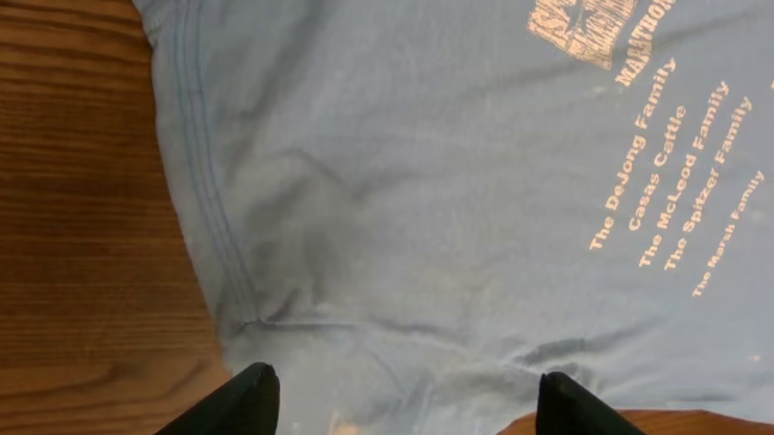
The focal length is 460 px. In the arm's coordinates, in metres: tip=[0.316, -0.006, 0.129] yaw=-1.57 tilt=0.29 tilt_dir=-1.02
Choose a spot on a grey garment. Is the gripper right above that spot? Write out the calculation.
Grey garment: at (458, 141)
Going straight down, the gripper lands at: (339, 212)
Offset right in the picture: about 0.059 m
Offset up in the picture: about 0.033 m
Picture right, in the arm's axes = (cos(yaw), sin(yaw)) = (cos(-1.57), sin(-1.57)) = (0.001, -1.000)
Picture up, in the arm's axes = (-sin(yaw), cos(yaw)) = (1.000, 0.001)
Move = offset right * picture right + offset up * picture up = 0.059 * (0.001, -1.000) + 0.033 * (1.000, 0.001) = (0.033, -0.059) m
Target = tip + move = (0.316, -0.006) + (0.033, -0.059) = (0.349, -0.065) m
Length of the move = sqrt(0.033^2 + (-0.059)^2) = 0.068 m
Lined up (within 0.02 m)? 0.068 >= 0.02, so no
